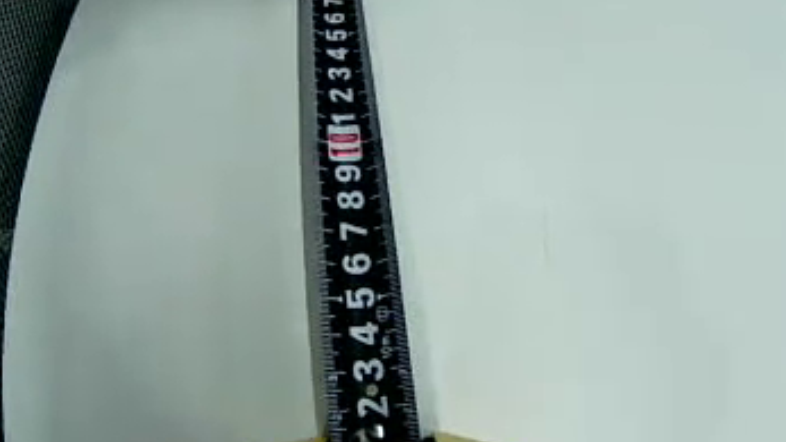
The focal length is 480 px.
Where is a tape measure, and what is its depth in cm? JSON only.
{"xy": [363, 354], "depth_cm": 12.4}
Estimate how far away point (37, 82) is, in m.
0.216
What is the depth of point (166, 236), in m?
0.155
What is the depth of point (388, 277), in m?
0.132
